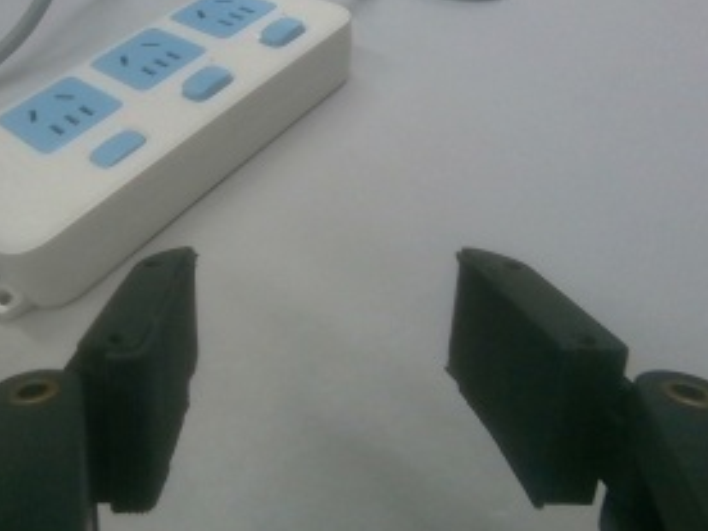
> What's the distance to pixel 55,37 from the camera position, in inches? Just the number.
10.7
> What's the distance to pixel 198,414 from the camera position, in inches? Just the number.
5.9
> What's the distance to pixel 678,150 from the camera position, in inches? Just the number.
8.8
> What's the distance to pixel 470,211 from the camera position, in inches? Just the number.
7.9
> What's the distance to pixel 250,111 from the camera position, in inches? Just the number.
7.7
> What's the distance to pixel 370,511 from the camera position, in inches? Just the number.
5.4
